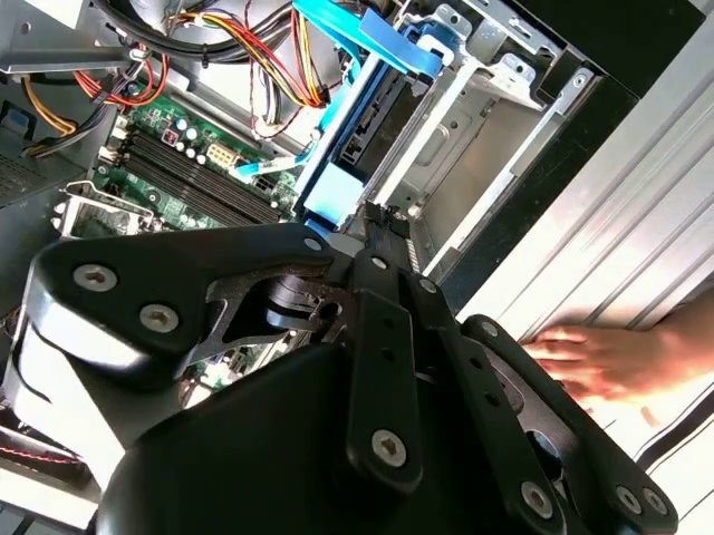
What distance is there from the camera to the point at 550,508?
0.066m

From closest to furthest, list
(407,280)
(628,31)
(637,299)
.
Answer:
(407,280) < (628,31) < (637,299)

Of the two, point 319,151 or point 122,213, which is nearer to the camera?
point 319,151

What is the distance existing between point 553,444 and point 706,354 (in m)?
0.425

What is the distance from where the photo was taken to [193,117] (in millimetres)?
341

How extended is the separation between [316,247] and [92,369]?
0.060 meters

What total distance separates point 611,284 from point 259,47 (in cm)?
36.5

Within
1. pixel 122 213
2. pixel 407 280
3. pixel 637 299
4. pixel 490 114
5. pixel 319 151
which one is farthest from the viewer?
pixel 637 299

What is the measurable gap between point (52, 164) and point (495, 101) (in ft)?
1.163

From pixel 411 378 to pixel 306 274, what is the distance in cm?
4.2

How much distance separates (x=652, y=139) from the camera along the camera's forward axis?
35.4cm

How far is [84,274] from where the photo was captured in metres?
0.071

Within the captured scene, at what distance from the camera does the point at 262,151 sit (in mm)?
360

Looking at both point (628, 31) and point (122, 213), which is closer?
point (628, 31)

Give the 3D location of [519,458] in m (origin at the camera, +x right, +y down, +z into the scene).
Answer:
(0.027, 0.032, 0.073)

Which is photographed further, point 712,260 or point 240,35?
point 712,260

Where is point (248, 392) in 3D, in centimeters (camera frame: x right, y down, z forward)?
(-1.7, 2.0, 7.1)

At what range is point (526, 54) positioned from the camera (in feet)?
0.632

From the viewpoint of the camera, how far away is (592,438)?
0.312ft

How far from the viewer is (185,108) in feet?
1.122

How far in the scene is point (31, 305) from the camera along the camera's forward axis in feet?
0.225

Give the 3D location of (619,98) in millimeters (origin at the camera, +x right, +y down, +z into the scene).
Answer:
(110, -69, 182)

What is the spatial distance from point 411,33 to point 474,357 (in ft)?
0.537
